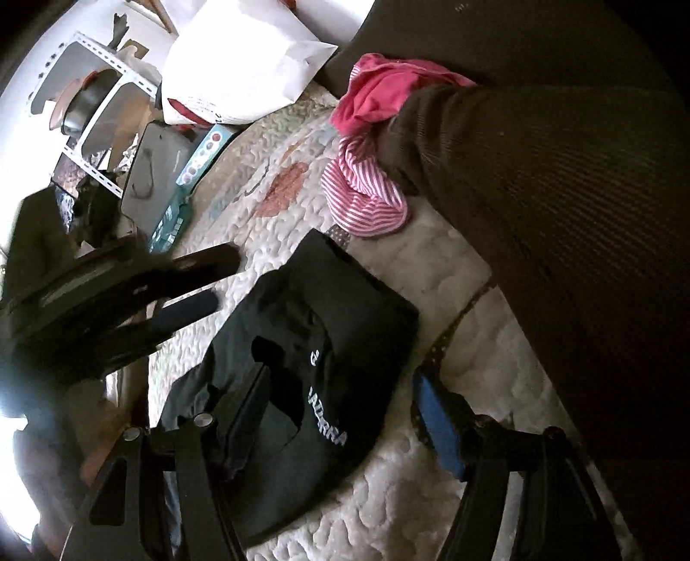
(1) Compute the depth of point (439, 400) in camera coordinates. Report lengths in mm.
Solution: 85 mm.
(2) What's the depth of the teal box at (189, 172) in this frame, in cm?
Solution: 57 cm.
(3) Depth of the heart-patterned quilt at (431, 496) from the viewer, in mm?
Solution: 89 mm.
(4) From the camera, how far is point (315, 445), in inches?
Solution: 5 in.
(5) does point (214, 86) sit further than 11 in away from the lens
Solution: Yes.
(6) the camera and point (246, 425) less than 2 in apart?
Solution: No.
